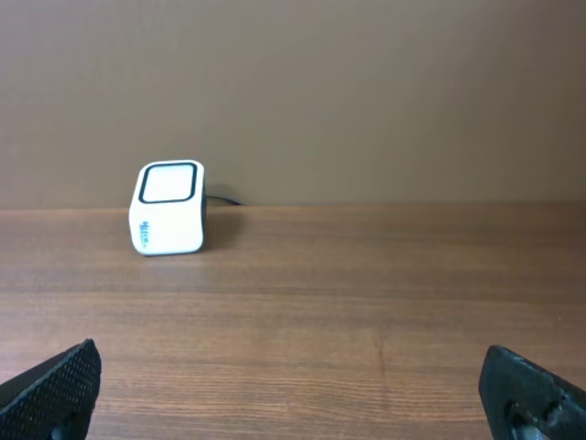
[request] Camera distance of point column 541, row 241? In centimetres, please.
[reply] 51.1 centimetres.
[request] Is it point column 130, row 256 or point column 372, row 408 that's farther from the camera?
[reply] Point column 130, row 256.
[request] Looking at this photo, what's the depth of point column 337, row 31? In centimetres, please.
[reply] 52.3 centimetres.
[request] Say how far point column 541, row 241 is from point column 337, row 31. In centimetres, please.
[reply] 38.2 centimetres.
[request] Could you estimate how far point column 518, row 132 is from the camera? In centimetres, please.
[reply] 57.5 centimetres.
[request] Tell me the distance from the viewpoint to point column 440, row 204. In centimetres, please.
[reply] 62.1 centimetres.
